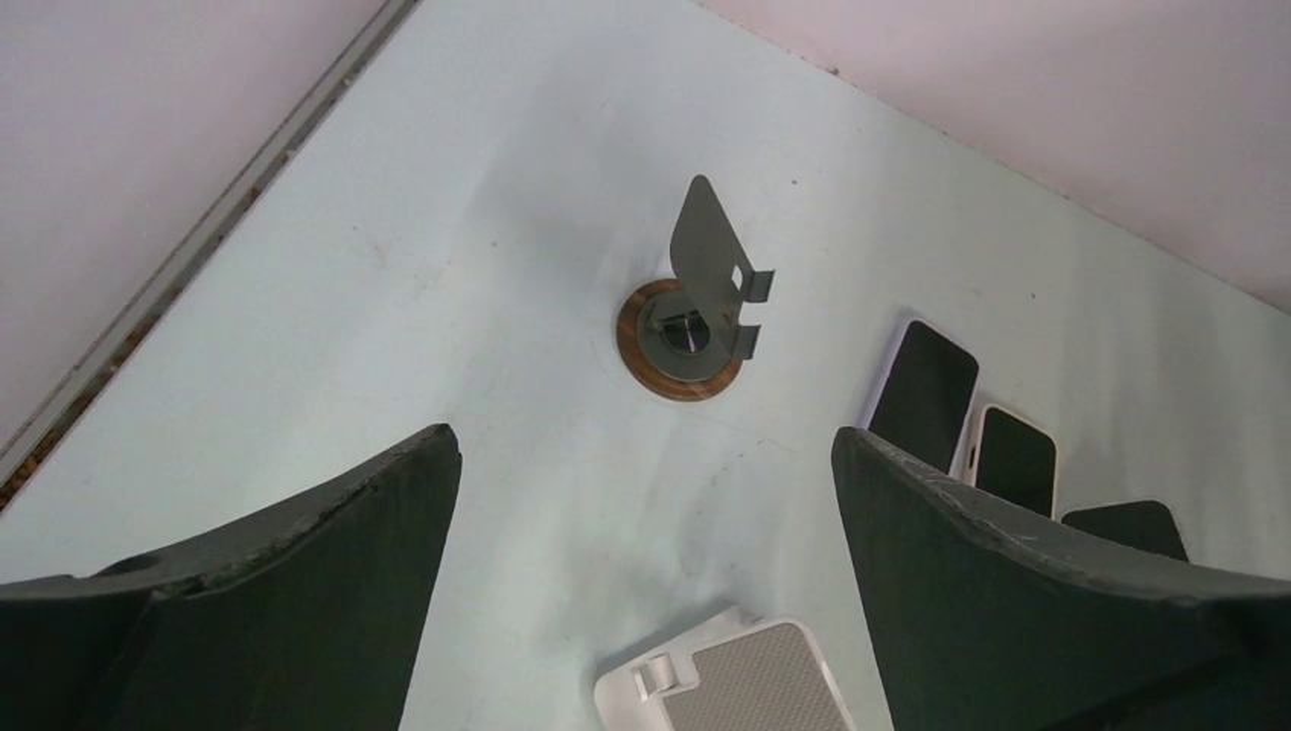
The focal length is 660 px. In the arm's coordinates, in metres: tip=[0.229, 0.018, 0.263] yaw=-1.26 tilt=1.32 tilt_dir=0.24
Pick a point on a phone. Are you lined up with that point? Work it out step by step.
Phone: pixel (1010, 471)
Going straight down, the gripper lands at: (520, 576)
Error right in the picture ≈ 0.361 m
Error up in the picture ≈ 0.087 m
Picture right, in the arm's axes = (cos(yaw), sin(yaw)) = (cos(-1.26), sin(-1.26)) = (0.306, -0.952)
Picture up, in the arm's axes = (-sin(yaw), cos(yaw)) = (0.952, 0.306)
Move = error right × picture right + error up × picture up = 0.361 × (0.306, -0.952) + 0.087 × (0.952, 0.306) = (0.193, -0.317) m
New position = tip + move = (0.229, 0.018) + (0.193, -0.317) = (0.422, -0.299) m
Distance to move = √(0.193² + (-0.317)²) = 0.371 m
Lined up (within 0.02 m)? 0.371 ≥ 0.02, so no
